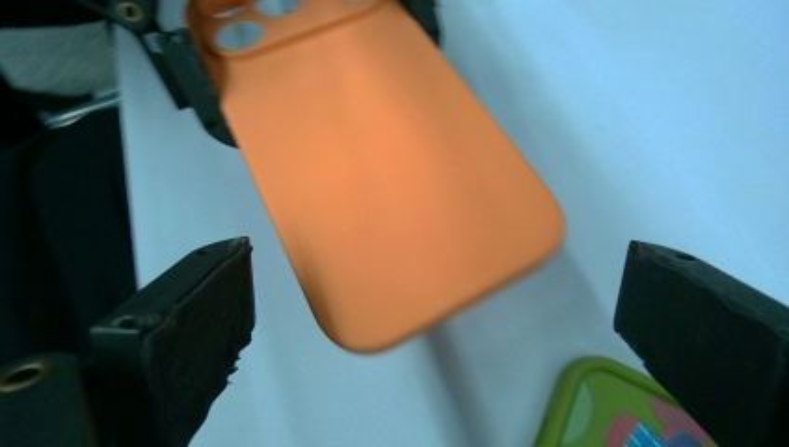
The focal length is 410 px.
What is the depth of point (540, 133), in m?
0.222
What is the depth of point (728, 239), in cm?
19.2
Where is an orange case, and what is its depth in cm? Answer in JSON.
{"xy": [412, 203], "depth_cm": 12.4}
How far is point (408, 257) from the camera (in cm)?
11.7
